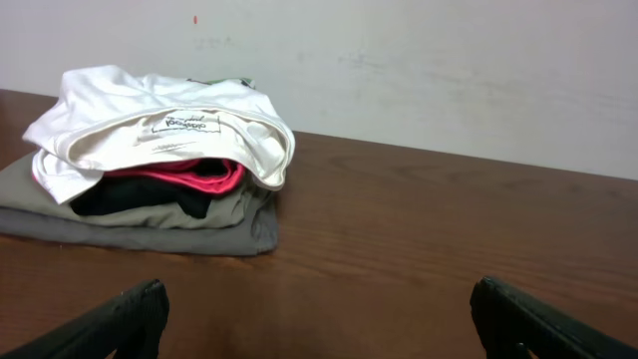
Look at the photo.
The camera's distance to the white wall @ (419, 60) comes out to 55.8 cm.
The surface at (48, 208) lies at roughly 28.6 cm from the camera.
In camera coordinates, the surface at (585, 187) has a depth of 61.1 cm.
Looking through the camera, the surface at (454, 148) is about 64.8 cm away.
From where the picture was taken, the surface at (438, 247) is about 39.0 cm away.
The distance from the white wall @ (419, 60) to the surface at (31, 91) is 69.1 cm.
